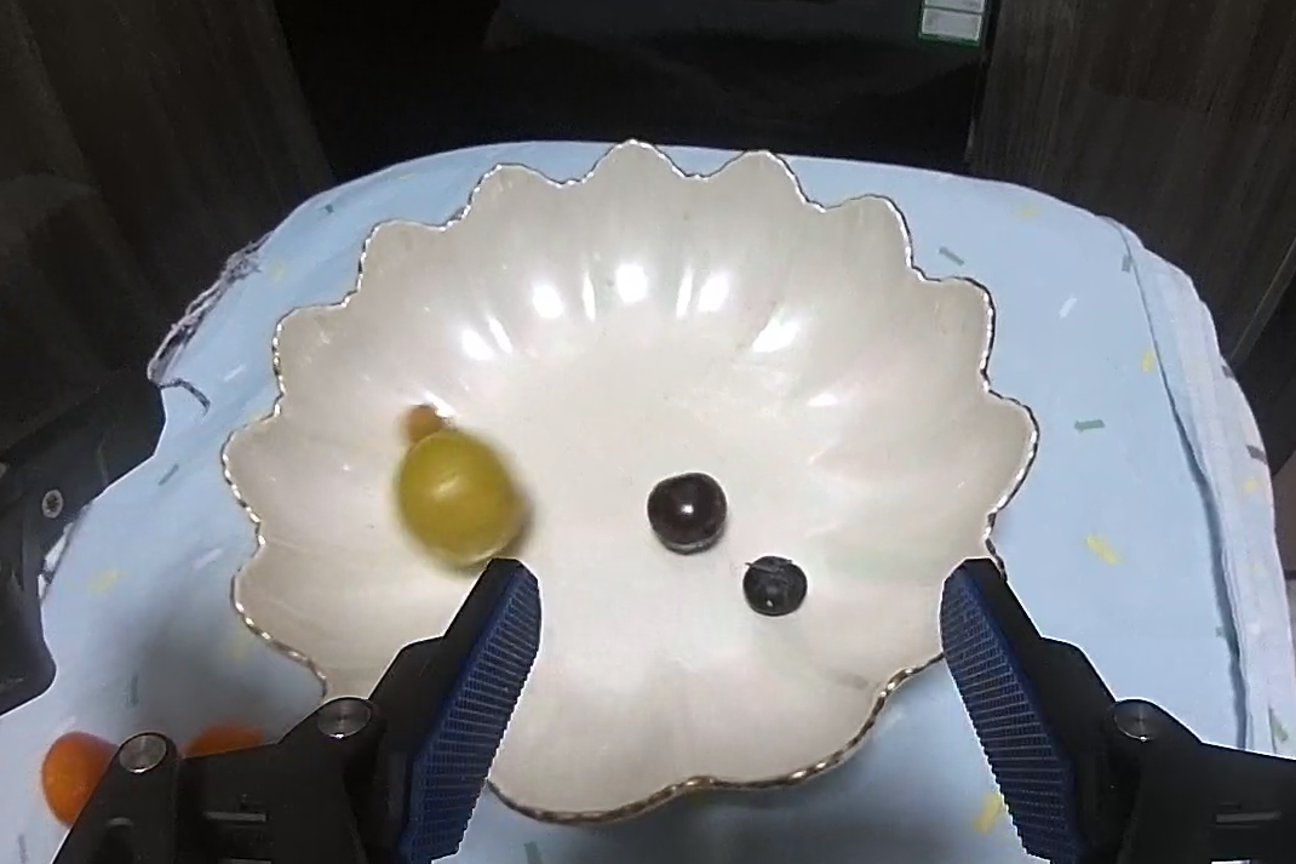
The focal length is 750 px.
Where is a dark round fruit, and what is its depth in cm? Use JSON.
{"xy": [688, 511], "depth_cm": 25.4}
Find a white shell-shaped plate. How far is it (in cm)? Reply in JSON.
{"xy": [634, 309], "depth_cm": 33.7}
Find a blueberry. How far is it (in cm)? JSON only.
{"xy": [775, 584], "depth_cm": 24.4}
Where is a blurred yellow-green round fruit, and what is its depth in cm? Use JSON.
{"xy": [460, 499], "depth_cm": 23.3}
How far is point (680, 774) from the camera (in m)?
0.171
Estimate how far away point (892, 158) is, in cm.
54.9
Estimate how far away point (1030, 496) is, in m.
0.282
